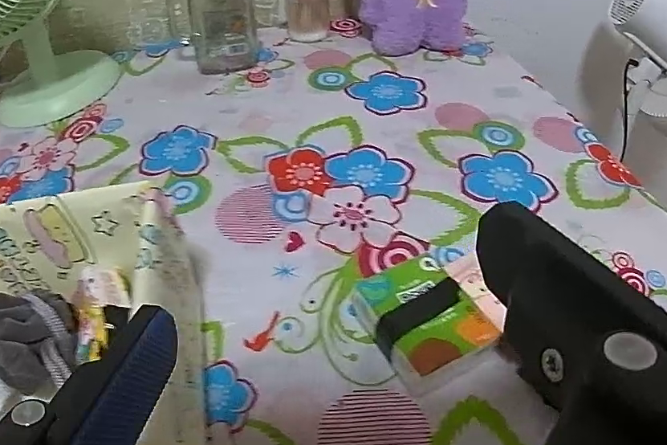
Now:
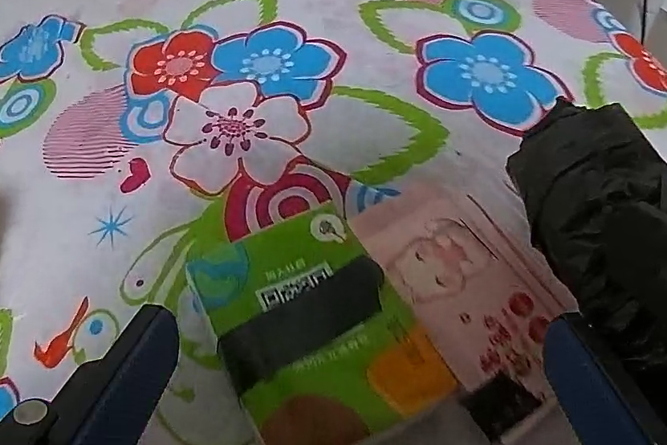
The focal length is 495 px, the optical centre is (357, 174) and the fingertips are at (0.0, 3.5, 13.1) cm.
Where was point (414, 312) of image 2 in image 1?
[475, 302]
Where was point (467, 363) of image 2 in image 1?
[503, 322]
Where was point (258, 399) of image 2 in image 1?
[404, 343]
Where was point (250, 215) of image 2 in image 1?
[373, 264]
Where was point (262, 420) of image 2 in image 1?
[408, 352]
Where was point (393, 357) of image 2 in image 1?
[469, 320]
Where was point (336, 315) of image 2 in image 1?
[439, 303]
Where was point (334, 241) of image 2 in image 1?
[433, 270]
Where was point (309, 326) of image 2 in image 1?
[426, 309]
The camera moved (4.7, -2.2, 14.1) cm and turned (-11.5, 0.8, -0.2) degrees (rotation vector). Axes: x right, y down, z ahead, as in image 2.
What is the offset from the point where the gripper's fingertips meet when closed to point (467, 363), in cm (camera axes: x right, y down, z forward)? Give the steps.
In image 1: (503, 322)
Lens distortion: large, but it has little effect on this depth
With the camera's turn undone = (503, 322) rotated by (11.5, -0.8, 0.2) degrees = (490, 219)
Disparity in y = 219 - 363 = -144 px
Pixels from centre = 219 - 174 = 45 px
Depth = (focal length × move down - pixels from centre × move ahead) / disparity = (495 × (-2.2) - 45 × 14.1) / (-144) = (-1089 - 634.5) / (-144) = -1723.5 / (-144) = 12.0 cm
Right of the camera ≈ 2.9 cm
Down from the camera ≈ 4.9 cm
Offset = (right, down, depth) - fingertips = (2.9, 4.9, 12.0) - (0.0, 3.5, 13.1) = (2.9, 1.4, -1.1) cm
Between the fingers? maybe
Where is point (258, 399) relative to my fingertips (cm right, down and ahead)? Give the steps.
In image 1: (404, 343)
Lens distortion: large, but it has little effect on this depth
With the camera's turn undone = (404, 343) rotated by (11.5, -0.8, 0.2) degrees = (395, 238)
Disparity in y = 238 - 399 = -161 px
Pixels from centre = 238 - 174 = 64 px
Depth = (focal length × move down - pixels from centre × move ahead) / disparity = (495 × (-2.2) - 64 × 14.1) / (-161) = (-1089 - 902.4) / (-161) = -1991.4 / (-161) = 12.4 cm
Right of the camera ≈ -2.7 cm
Down from the camera ≈ 6.2 cm
Offset = (right, down, depth) - fingertips = (-2.7, 6.2, 12.4) - (0.0, 3.5, 13.1) = (-2.7, 2.7, -0.7) cm
Between the fingers? no
